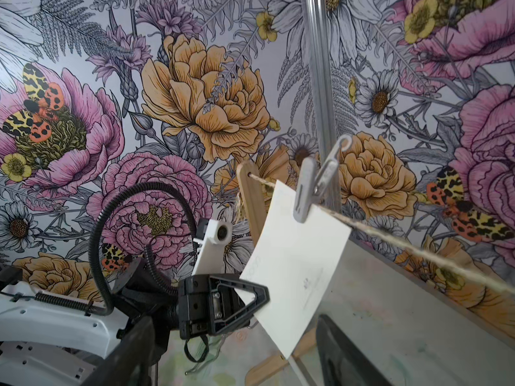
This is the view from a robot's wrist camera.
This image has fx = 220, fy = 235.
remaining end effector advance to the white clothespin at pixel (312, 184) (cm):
11
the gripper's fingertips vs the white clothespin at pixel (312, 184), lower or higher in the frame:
lower
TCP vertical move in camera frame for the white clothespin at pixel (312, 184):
up
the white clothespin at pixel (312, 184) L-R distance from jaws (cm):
right 7
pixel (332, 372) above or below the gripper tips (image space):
below
